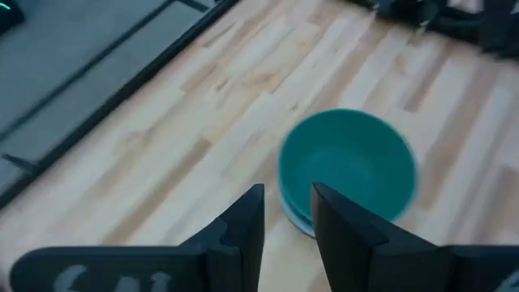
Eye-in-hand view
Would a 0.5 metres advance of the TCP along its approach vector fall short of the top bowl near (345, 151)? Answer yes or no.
No
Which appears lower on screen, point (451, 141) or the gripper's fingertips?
In the photo, the gripper's fingertips appear lower than point (451, 141).
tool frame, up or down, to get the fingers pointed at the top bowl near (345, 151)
It's down in the gripper's frame.
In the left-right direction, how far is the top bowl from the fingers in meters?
0.098 metres right, roughly.
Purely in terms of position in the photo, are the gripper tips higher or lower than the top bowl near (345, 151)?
The gripper tips are lower in the photo.
